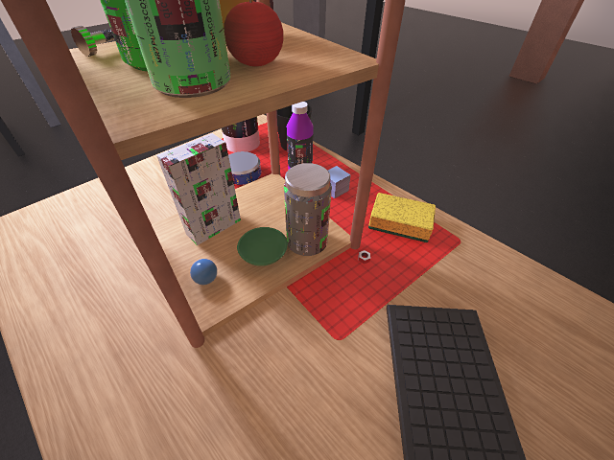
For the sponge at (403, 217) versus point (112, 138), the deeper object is the sponge at (403, 217).
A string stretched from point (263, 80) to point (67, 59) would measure 17.2 centimeters.
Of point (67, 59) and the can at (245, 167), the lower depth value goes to point (67, 59).
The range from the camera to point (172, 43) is 26.1 centimeters.
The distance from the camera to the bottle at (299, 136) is 65.8 centimeters.
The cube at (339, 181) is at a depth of 64.9 centimeters.
